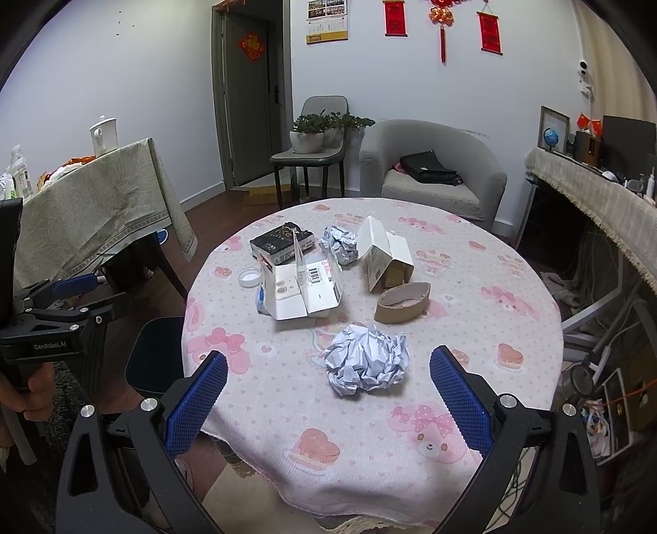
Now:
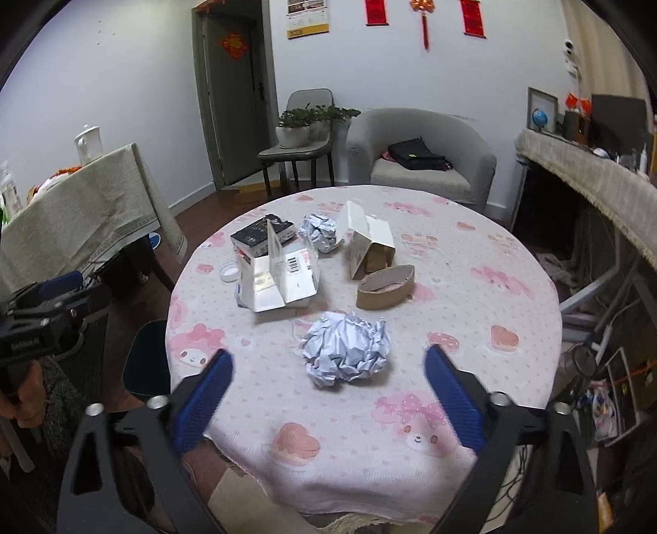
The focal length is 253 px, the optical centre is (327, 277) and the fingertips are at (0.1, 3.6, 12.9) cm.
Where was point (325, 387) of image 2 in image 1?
[345, 395]
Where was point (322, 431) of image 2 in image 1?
[341, 437]
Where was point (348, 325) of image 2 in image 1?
[371, 339]
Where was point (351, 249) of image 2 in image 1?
[369, 263]
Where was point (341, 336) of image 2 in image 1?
[365, 349]
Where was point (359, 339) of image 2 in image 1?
[380, 351]
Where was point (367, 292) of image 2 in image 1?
[386, 307]
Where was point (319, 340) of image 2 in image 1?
[344, 352]
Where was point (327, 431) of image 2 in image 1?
[346, 437]
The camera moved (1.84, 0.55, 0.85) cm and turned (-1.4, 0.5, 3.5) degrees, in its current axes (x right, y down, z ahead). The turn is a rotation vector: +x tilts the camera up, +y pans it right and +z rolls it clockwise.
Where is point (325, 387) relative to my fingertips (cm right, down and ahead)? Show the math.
In image 1: (345, 395)
Lens distortion: too large to triangulate
Depth ≈ 17.0 cm
Right of the camera ≈ -0.2 cm
Down from the camera ≈ 7.9 cm
Offset = (right, down, depth) - fingertips = (-0.2, 7.9, 17.0) - (0.1, 3.6, 12.9) = (-0.3, 4.3, 4.1) cm
Between the fingers? no
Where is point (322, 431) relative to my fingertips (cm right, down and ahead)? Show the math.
In image 1: (341, 437)
Lens distortion: too large to triangulate
Depth ≈ 14.3 cm
Right of the camera ≈ -0.3 cm
Down from the camera ≈ 10.0 cm
Offset = (right, down, depth) - fingertips = (-0.3, 10.0, 14.3) - (0.1, 3.6, 12.9) = (-0.4, 6.4, 1.4) cm
Between the fingers? no
